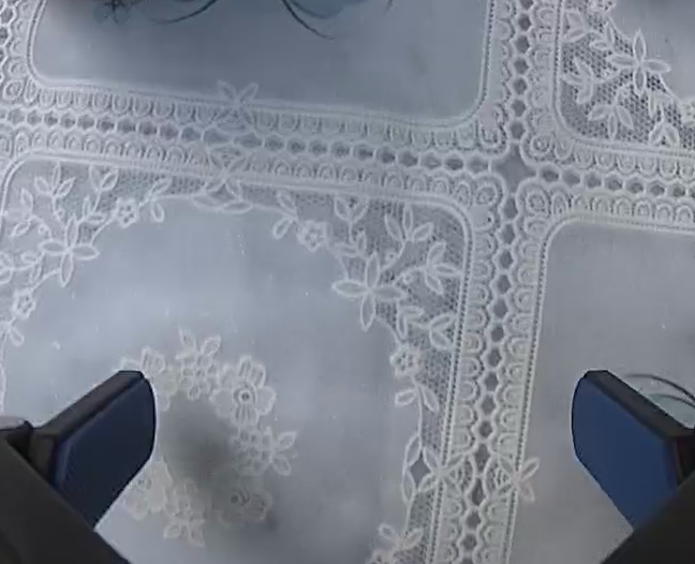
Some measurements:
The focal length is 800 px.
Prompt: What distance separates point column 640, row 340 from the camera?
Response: approximately 17.4 cm

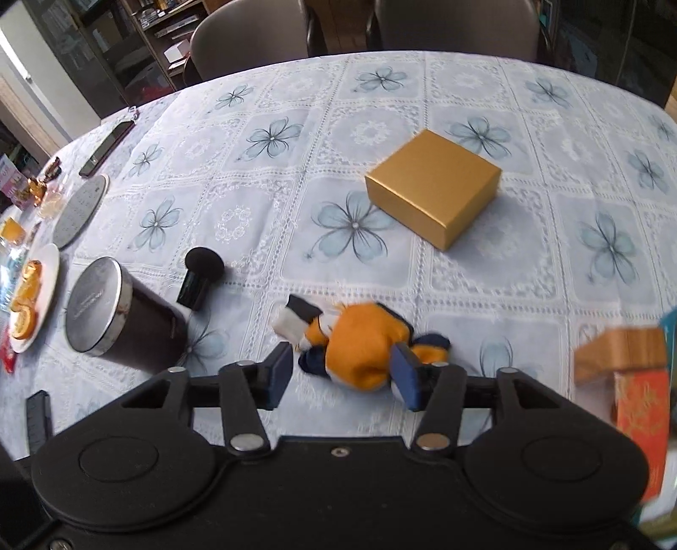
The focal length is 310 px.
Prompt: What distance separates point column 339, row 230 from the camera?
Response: approximately 28.8 cm

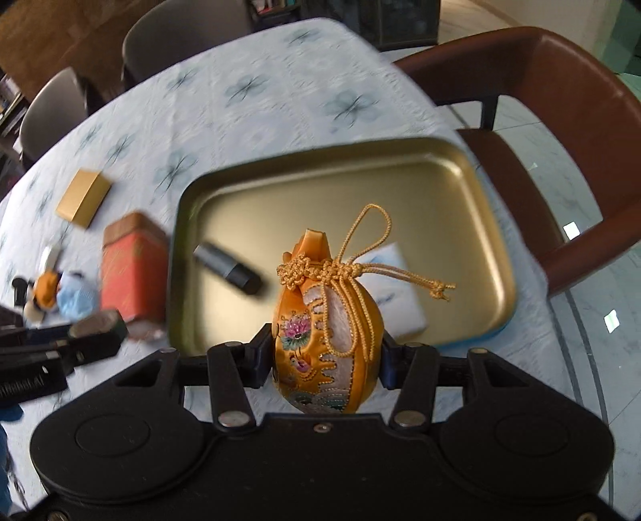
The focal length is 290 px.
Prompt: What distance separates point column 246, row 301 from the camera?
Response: approximately 27.8 cm

